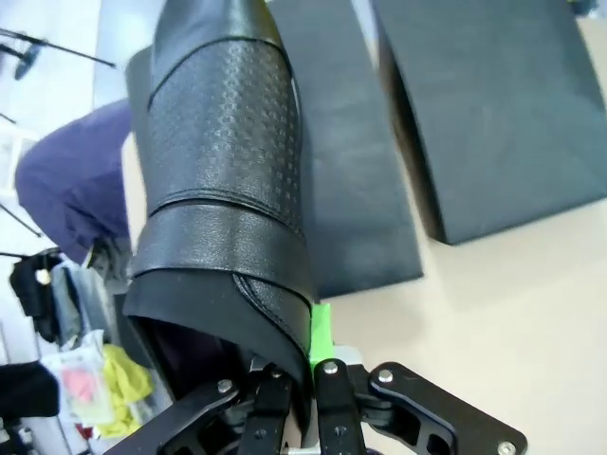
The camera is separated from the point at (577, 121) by 230 mm.
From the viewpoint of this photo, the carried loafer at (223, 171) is 107 mm away.
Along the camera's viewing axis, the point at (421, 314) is 312 mm out.
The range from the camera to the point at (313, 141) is 254 mm.
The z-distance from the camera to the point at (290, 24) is 245 mm.
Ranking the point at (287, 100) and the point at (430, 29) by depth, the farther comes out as the point at (430, 29).
